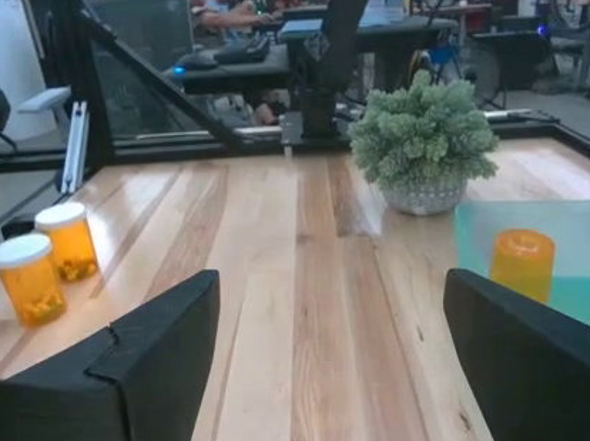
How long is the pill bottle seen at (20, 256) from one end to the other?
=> 0.075 metres.
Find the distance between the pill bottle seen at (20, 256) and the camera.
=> 0.355 metres.
